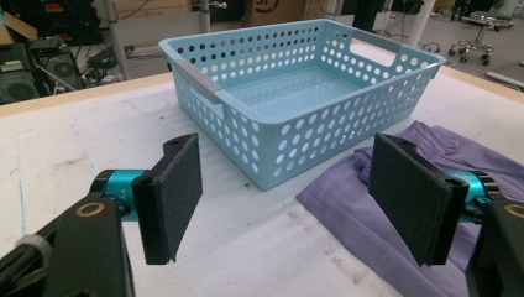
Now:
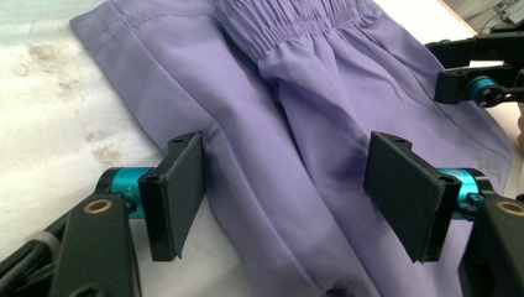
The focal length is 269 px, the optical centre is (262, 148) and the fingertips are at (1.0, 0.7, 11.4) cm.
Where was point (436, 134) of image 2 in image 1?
out of view
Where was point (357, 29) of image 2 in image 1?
[444, 158]
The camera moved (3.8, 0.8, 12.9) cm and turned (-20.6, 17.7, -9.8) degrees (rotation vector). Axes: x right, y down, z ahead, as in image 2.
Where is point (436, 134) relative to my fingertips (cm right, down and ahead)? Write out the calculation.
Match in image 1: out of view, so can't triangulate
Depth ≈ 18.6 cm
Right of the camera ≈ 12.2 cm
Down from the camera ≈ -1.0 cm
From the fingertips = (right, down, depth) − fingertips = (12.2, -1.0, 18.6) − (1.0, 0.7, 11.4) = (11.2, -1.7, 7.2) cm
Would the fingertips close on that exact spot? no
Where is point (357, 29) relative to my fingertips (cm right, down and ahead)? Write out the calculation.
Match in image 1: (444, 158)
Lens distortion: small
Without the rotation = (444, 158) rotated by (20.6, -17.7, 9.8) degrees = (349, 85)
Parallax in y = 85 − 29 = 56 px
Pixels from centre = 85 − 148 = -63 px
Depth = (focal length × move down − pixels from centre × move ahead) ÷ parallax = (269 × 0.8 − (-63) × 12.9) ÷ 56 = (215.2 − (-812.7)) ÷ 56 = 1027.9 ÷ 56 = 18.4 cm
Right of the camera = (x − centre x) × depth ÷ focal length = (357 − 262) × 18.4 ÷ 269 = 6.5 cm
Down from the camera = (y − centre y) × depth ÷ focal length = (29 − 148) × 18.4 ÷ 269 = -8.1 cm
From the fingertips = (right, down, depth) − fingertips = (6.5, -8.1, 18.4) − (1.0, 0.7, 11.4) = (5.5, -8.8, 7.0) cm
Would the fingertips close on that exact spot? no
